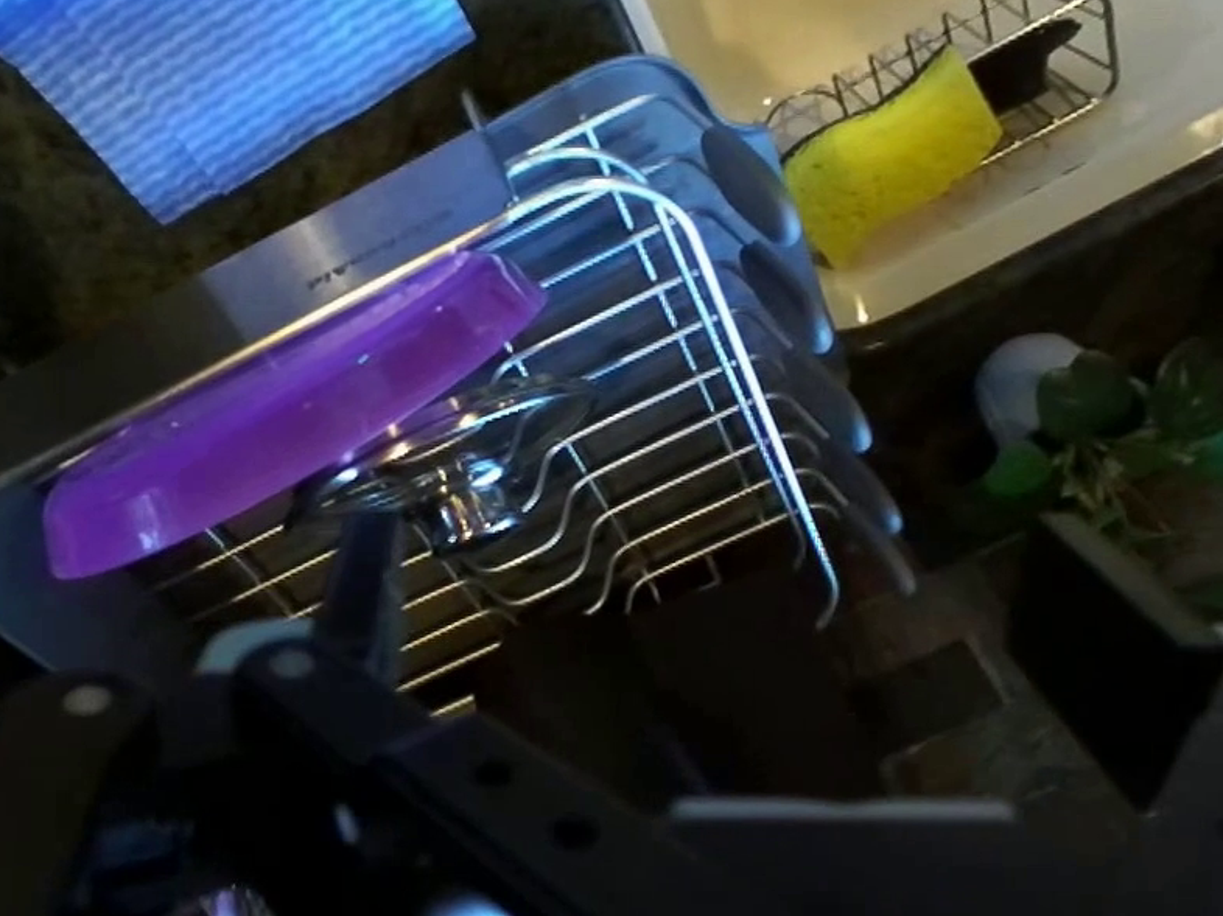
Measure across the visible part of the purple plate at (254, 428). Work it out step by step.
Actual size: about 16.7 cm
Edge pixels: (45, 534), (538, 288)
Size in the image = sqrt((538 - 45)^2 + (534 - 288)^2) = 551 px
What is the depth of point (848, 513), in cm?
53.1
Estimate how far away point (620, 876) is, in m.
0.08
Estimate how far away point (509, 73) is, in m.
0.49
